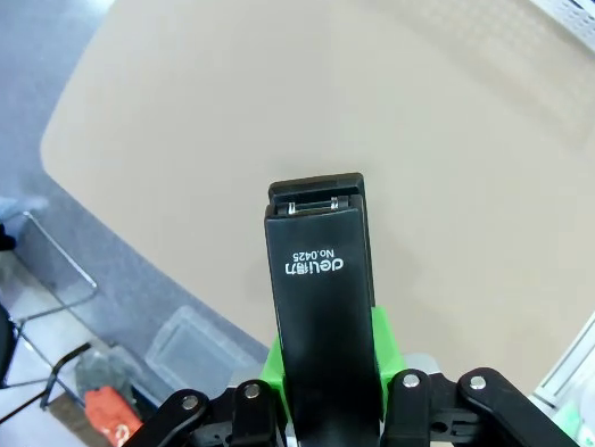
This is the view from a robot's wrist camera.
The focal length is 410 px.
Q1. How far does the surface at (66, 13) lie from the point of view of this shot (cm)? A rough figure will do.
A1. Its depth is about 135 cm.

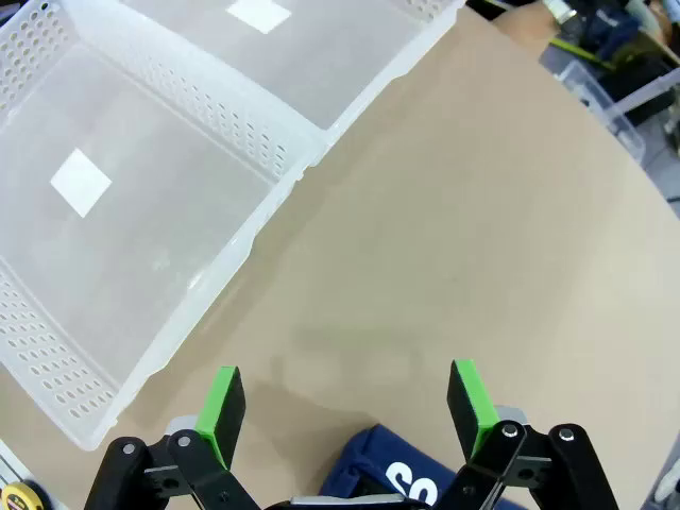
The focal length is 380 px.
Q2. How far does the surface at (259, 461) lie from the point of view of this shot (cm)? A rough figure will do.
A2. Its depth is about 24 cm.

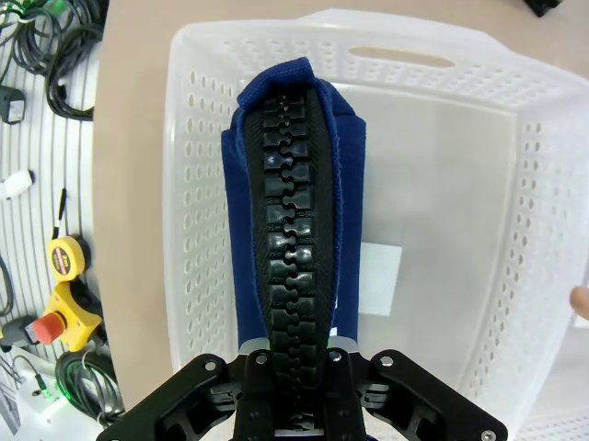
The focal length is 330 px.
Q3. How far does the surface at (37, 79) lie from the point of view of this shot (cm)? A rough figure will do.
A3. Its depth is about 36 cm.

